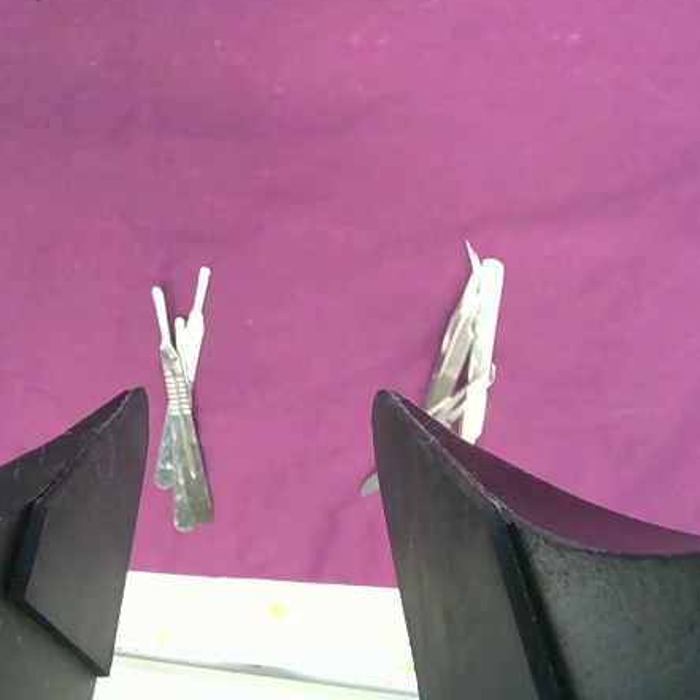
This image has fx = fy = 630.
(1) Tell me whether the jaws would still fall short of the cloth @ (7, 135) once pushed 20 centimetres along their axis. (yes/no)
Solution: no
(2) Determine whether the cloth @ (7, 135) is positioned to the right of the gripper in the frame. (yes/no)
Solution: no
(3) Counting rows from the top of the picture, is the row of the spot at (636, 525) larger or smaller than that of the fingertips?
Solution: larger
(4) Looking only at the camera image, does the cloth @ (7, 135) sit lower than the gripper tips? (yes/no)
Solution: no
